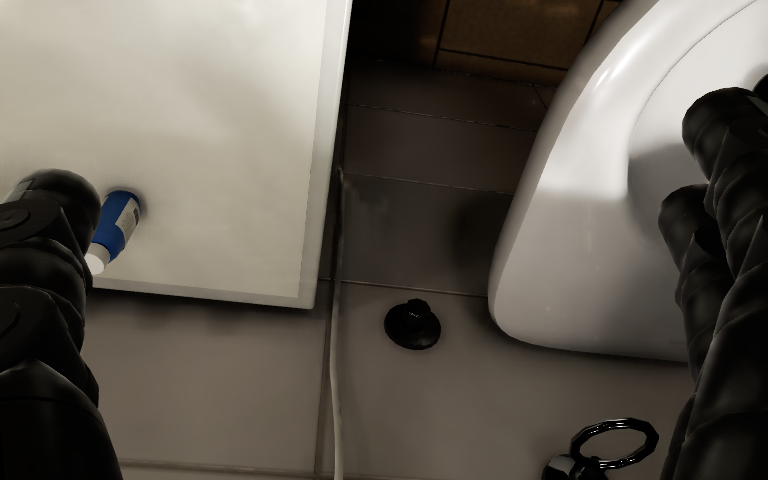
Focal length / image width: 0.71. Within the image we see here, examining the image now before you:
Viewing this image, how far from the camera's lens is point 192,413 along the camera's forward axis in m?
0.51

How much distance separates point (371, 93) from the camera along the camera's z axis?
3.703 ft

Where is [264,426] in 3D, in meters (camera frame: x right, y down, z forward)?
(-0.111, 0.174, 0.513)

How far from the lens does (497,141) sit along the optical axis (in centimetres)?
105.5

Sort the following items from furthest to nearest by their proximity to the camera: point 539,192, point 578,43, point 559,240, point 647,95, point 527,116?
1. point 578,43
2. point 527,116
3. point 559,240
4. point 539,192
5. point 647,95

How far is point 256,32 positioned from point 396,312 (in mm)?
350

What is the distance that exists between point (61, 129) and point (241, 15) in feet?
0.62

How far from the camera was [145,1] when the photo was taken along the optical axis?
0.40 metres

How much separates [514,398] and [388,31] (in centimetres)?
93.3

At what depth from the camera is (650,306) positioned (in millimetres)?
603

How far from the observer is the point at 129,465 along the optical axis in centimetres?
46.6

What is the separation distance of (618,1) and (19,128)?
3.949 ft

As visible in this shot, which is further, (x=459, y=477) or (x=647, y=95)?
(x=459, y=477)

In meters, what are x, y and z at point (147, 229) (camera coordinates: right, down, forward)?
(-0.226, -0.010, 0.527)

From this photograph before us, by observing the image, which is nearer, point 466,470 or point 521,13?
point 466,470

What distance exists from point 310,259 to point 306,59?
206 mm

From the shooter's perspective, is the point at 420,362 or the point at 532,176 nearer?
the point at 532,176

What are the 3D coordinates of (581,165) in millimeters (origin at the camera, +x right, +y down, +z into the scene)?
(175, -66, 487)

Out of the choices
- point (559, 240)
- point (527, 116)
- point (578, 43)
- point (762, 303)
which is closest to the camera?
point (762, 303)

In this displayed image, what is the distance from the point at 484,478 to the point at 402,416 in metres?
0.10

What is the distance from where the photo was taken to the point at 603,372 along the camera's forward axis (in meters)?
0.64

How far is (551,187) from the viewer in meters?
0.50

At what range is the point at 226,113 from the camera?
1.487 ft
